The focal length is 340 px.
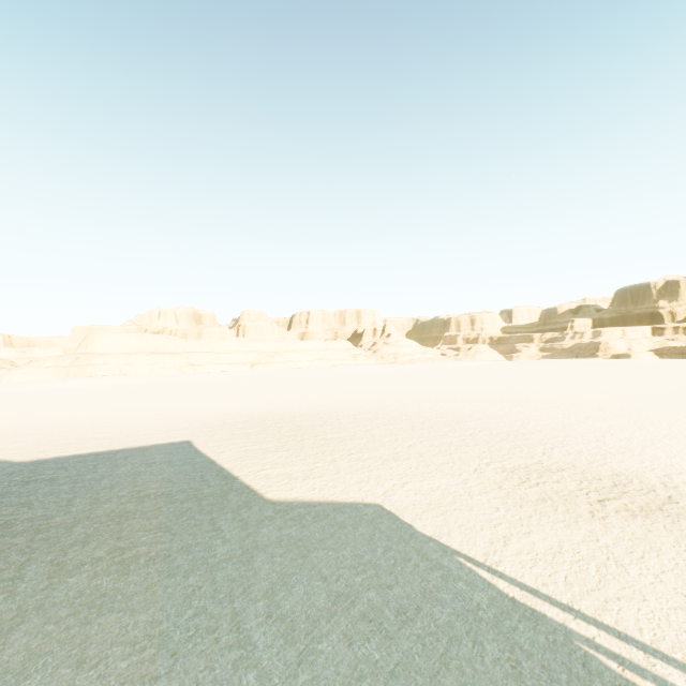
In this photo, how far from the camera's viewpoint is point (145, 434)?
1909cm

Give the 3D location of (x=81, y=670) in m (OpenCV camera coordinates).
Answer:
(-3.56, 4.47, 4.68)

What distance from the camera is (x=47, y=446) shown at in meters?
17.1

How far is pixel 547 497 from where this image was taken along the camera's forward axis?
955cm

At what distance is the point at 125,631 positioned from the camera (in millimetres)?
5320

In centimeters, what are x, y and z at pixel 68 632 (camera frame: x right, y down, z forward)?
(-428, 451, 534)

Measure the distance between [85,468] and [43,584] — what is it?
8150 mm

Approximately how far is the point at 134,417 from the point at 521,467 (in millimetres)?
24883

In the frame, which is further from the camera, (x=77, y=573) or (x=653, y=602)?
(x=77, y=573)

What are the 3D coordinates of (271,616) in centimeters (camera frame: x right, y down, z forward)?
(-115, 442, 554)

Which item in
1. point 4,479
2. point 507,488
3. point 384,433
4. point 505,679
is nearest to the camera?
point 505,679

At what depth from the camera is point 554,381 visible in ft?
135

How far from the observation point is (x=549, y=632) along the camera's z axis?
5055mm

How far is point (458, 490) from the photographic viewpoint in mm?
10250

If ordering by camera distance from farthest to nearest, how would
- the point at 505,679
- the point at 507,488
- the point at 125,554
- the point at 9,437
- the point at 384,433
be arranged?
the point at 9,437 > the point at 384,433 > the point at 507,488 > the point at 125,554 > the point at 505,679

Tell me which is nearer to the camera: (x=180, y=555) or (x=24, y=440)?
(x=180, y=555)

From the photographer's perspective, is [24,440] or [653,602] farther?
[24,440]

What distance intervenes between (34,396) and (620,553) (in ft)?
186

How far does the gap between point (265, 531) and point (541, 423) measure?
1643cm

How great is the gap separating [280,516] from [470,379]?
1634 inches

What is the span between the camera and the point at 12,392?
158 feet

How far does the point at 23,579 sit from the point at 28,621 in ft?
5.08

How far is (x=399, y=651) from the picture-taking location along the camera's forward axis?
15.8ft
